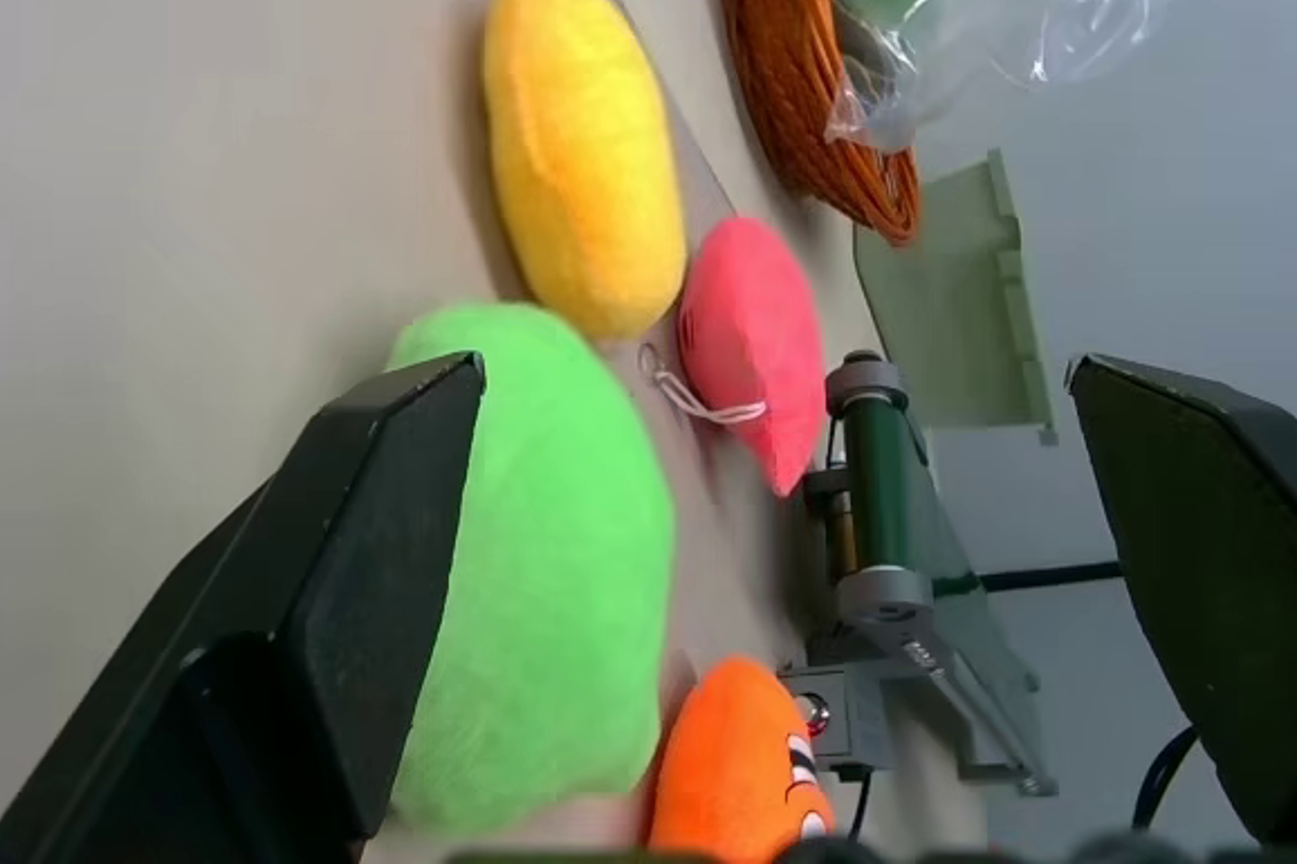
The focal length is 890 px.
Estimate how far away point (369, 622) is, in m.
0.07
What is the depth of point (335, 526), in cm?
6.5
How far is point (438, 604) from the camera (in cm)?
8.7
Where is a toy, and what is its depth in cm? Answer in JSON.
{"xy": [537, 712], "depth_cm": 15.3}
